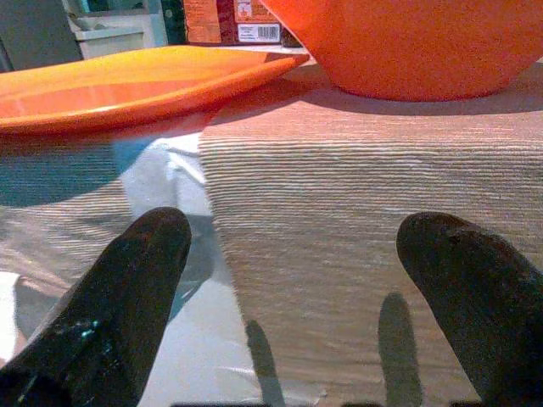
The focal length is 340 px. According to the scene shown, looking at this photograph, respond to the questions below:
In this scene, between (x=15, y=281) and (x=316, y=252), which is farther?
(x=15, y=281)

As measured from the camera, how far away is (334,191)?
0.407 feet

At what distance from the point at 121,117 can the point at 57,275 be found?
9.9 centimetres

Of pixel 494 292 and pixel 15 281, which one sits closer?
pixel 494 292

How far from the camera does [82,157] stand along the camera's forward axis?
135 millimetres

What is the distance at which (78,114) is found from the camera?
0.118m

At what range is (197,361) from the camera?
22.9 cm

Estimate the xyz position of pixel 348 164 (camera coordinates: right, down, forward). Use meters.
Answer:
(0.027, -0.012, 0.119)

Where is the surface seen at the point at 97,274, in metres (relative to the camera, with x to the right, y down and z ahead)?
(-0.034, 0.015, 0.067)

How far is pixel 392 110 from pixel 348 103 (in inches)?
0.87

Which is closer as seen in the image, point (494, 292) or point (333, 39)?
point (494, 292)

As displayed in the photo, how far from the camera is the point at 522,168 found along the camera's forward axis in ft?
0.355

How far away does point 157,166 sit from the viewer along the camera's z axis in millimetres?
137

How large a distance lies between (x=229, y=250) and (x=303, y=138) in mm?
59

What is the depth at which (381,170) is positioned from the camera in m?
0.117

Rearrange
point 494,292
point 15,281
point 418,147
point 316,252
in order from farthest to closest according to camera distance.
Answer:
1. point 15,281
2. point 316,252
3. point 418,147
4. point 494,292

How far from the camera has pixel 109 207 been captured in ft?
0.482

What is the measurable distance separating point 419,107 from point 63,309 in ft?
0.482

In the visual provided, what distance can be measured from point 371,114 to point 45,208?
14.7cm

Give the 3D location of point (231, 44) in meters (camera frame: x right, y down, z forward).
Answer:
(-0.063, -0.243, 0.537)

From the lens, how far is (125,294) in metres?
0.064

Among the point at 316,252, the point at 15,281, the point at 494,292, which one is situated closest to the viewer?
the point at 494,292
